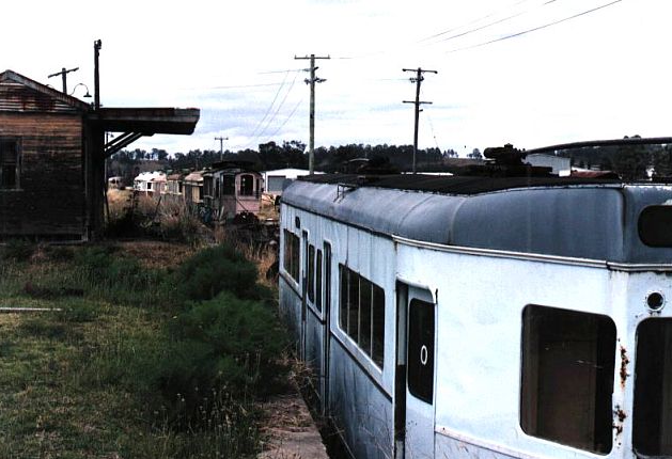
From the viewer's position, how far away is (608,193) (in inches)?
151

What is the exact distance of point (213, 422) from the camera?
7190 millimetres

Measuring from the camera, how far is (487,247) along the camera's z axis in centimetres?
440

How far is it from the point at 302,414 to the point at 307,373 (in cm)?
139

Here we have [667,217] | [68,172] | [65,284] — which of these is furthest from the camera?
[68,172]

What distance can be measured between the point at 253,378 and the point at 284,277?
478cm

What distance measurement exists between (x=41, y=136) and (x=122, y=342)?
13.7 meters

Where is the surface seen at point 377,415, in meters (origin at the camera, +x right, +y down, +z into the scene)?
(0.28, 1.26, 5.81)

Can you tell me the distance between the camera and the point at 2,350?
1030 cm

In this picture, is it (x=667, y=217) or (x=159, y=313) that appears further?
(x=159, y=313)

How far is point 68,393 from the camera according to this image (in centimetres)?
841

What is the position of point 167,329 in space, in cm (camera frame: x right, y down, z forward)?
(-218, 129, 1114)

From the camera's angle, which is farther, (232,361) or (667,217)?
(232,361)

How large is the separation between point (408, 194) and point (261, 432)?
2.56 m

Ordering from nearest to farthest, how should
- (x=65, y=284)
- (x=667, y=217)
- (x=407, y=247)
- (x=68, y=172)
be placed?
(x=667, y=217), (x=407, y=247), (x=65, y=284), (x=68, y=172)

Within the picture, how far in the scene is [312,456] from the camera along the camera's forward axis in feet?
21.2

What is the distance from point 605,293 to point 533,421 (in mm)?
766

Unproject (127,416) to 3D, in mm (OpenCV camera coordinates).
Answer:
(-1846, 1661, 7651)

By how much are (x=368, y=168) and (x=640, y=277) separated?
16.9 ft

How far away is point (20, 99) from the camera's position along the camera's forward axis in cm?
2277

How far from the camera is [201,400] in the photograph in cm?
728

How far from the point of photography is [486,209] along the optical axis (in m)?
4.45
